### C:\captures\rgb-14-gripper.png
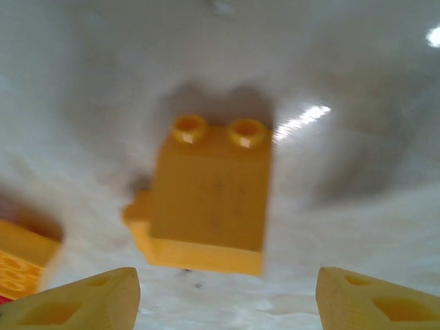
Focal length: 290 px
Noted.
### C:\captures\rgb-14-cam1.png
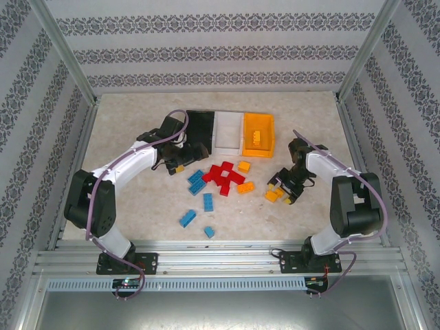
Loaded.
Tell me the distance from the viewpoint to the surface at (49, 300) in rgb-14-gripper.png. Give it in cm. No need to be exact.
About 7 cm.
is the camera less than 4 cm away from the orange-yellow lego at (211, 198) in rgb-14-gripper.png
No.
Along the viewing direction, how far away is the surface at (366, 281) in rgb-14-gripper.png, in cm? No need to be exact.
About 8 cm.
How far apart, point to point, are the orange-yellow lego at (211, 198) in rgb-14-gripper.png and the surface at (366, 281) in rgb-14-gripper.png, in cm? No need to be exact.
About 5 cm.
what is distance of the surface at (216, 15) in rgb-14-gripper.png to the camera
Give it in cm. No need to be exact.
About 7 cm.
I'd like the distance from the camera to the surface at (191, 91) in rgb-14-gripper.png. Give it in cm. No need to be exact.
About 8 cm.
